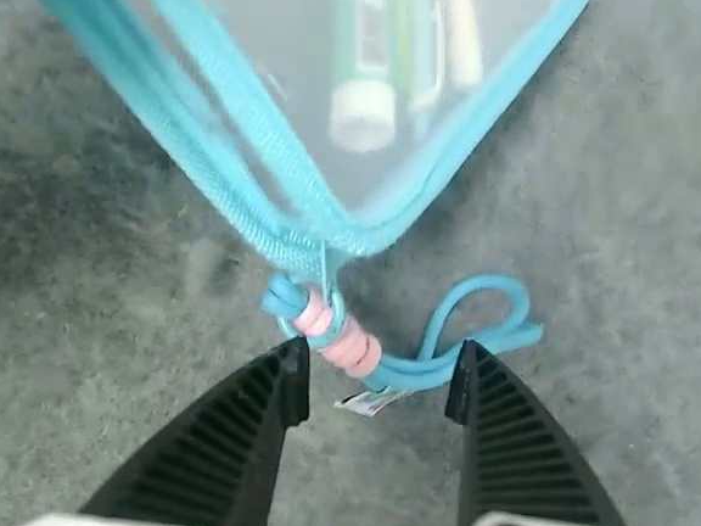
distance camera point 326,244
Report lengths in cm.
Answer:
Around 16 centimetres.
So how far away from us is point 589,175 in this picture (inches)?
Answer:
It's roughly 10 inches from the lens.
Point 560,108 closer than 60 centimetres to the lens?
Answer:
Yes
